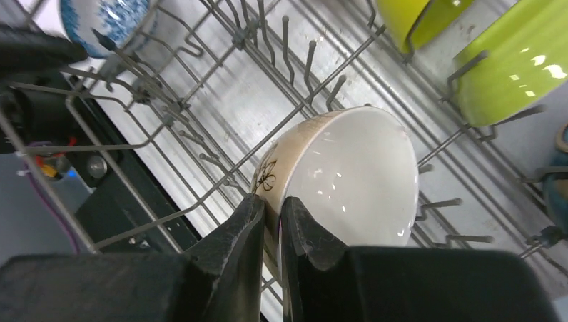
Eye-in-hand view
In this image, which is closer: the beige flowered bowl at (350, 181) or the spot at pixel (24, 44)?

spot at pixel (24, 44)

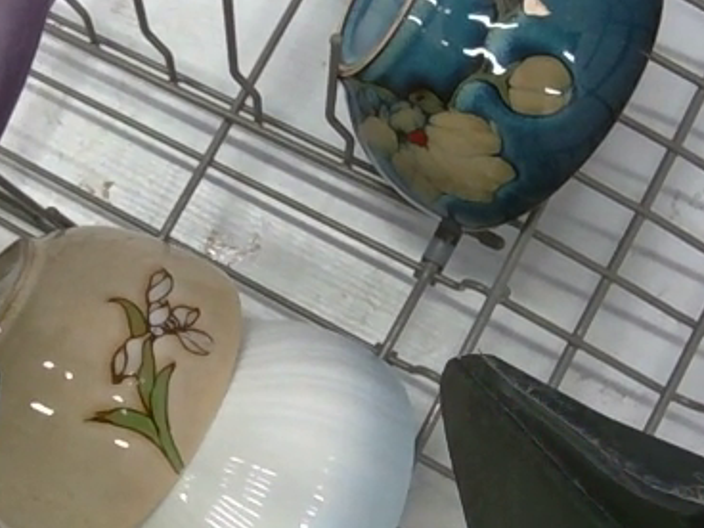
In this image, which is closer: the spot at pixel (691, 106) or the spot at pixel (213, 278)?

spot at pixel (213, 278)

